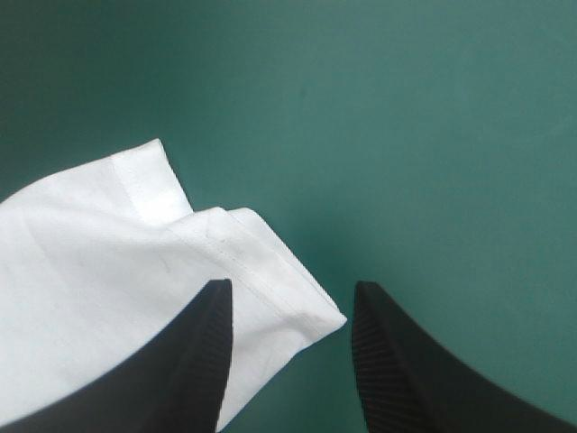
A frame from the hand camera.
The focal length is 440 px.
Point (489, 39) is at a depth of 21.7 cm.
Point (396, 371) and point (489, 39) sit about 18.9 cm from each other.
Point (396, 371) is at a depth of 8.1 cm.
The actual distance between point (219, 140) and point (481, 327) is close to 15.4 cm.
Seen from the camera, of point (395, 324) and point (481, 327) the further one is point (481, 327).
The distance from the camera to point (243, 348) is 20.4 cm.
